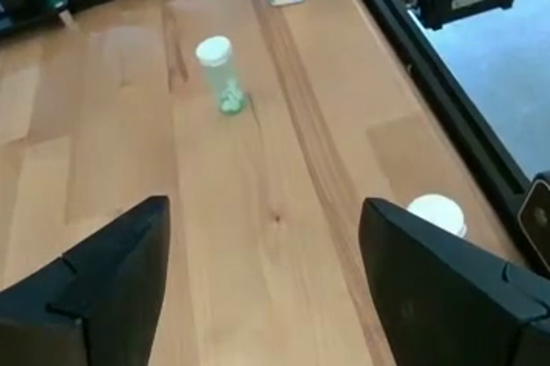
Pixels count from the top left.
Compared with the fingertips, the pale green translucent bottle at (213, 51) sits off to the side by 1.6 centimetres to the left.
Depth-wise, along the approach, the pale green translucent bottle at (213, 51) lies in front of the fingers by 27.4 centimetres.
